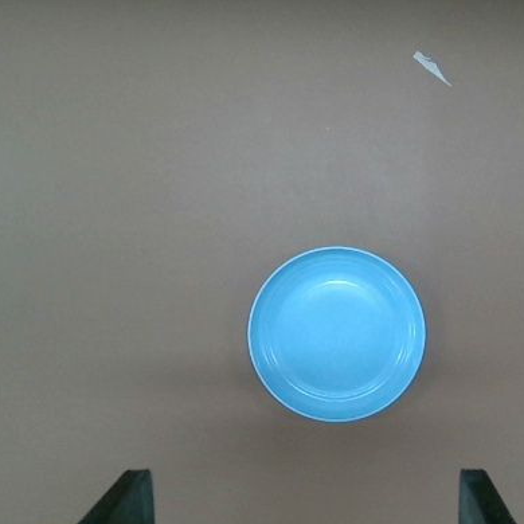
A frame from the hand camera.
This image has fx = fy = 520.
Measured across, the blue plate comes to 197 mm.
